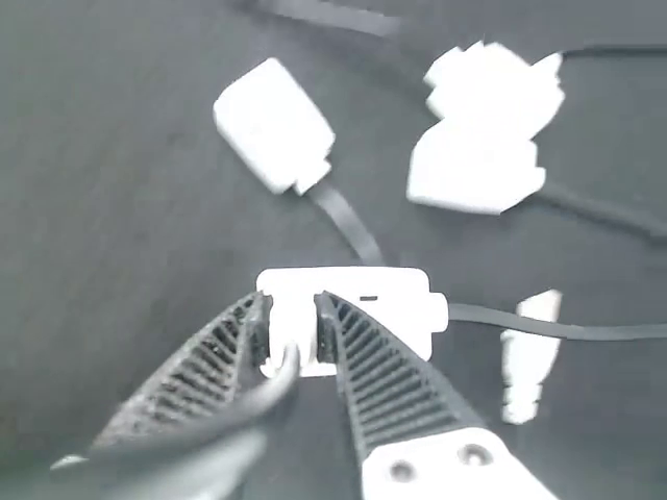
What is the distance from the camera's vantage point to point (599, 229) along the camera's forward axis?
23.4 centimetres

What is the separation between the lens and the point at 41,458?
186mm

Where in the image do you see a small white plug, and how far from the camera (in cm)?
(292, 339), 12.3 cm

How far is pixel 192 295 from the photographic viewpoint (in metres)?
0.209

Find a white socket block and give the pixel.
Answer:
[365,302]

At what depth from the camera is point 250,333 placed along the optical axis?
0.361 ft

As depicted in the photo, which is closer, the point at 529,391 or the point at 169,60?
the point at 529,391

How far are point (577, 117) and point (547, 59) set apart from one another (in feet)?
0.120

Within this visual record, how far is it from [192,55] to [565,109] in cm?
19.8

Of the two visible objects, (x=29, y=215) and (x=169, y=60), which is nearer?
(x=29, y=215)

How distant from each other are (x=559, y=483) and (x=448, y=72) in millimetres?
192

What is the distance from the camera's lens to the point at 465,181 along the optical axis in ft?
0.713

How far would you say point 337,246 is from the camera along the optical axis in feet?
0.726

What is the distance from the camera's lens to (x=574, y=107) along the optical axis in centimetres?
25.4

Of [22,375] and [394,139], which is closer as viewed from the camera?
[22,375]

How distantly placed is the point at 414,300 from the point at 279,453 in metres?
0.099

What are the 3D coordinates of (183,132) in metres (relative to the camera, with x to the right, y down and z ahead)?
(-0.070, -0.054, 0.231)

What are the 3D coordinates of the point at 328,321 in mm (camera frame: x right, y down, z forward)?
(0, 20, 120)

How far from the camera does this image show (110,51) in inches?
9.51
